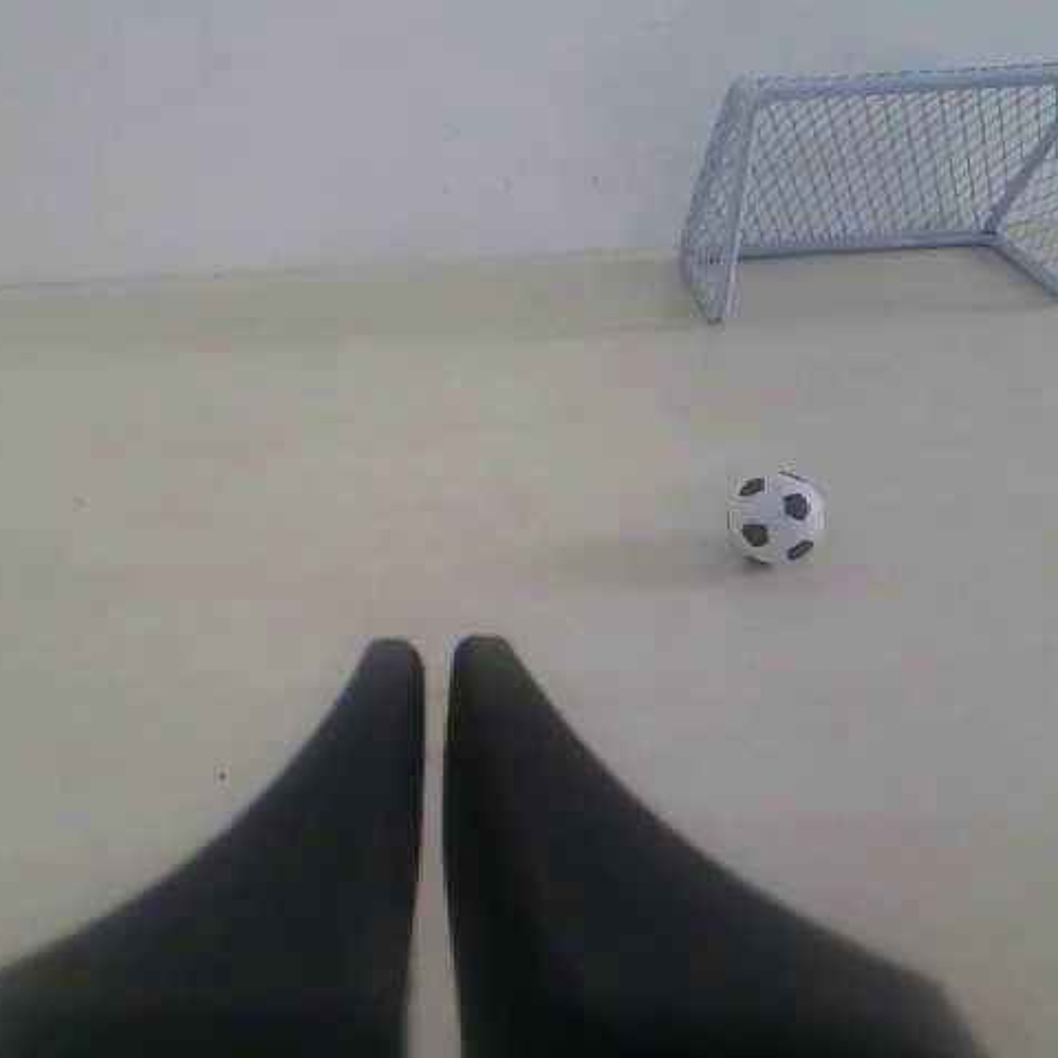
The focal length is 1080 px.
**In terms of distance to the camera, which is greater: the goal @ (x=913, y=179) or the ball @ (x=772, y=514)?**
The goal is the more distant one.

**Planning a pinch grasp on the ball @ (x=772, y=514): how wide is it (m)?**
roughly 0.034 m

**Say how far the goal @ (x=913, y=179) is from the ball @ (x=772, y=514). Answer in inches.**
It's about 14.1 in.

